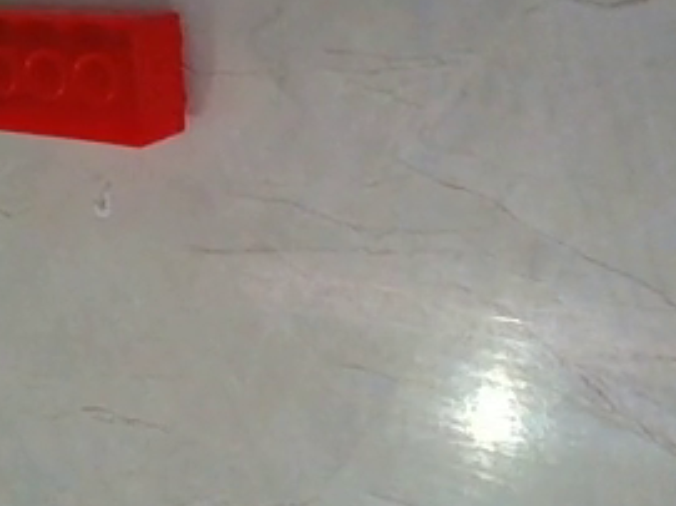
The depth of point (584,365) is 23.6 cm.
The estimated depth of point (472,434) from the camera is 25.6 cm.
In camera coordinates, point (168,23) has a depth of 24.8 cm.
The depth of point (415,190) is 24.0 cm.
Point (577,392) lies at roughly 23.9 cm from the camera.
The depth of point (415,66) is 23.0 cm.
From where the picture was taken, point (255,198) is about 26.2 cm away.
